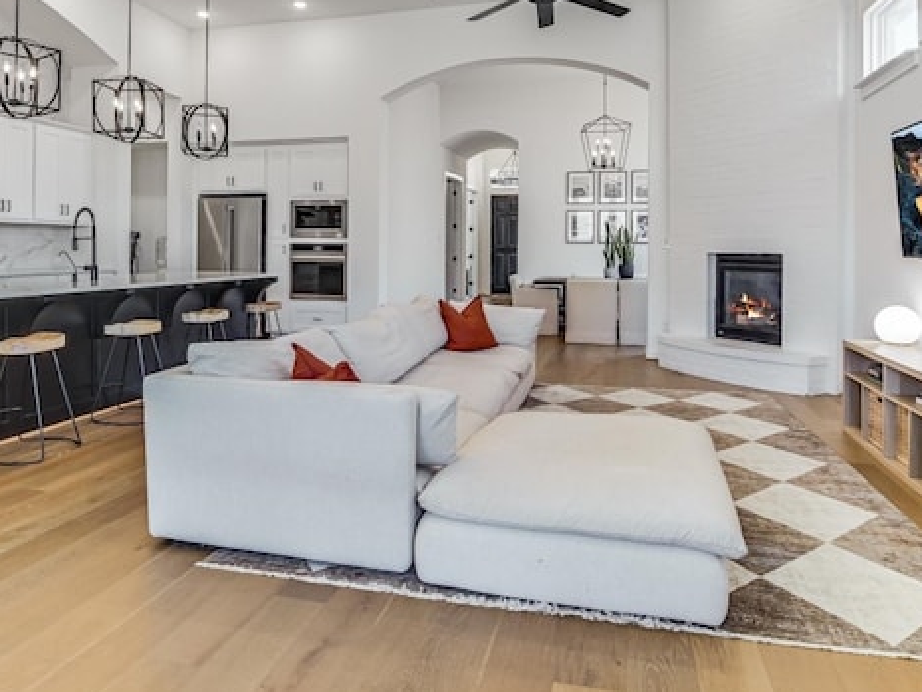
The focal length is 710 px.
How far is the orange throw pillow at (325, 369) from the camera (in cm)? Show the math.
Opposite edges: (291, 376), (359, 379)
Physical span: about 26.5 cm
Span in the image = sqrt((359 - 291)^2 + (379 - 376)^2) = 68 px
Distance = focal length * physical span / span in the image = 710 * 26.5 / 68 = 276.7 cm
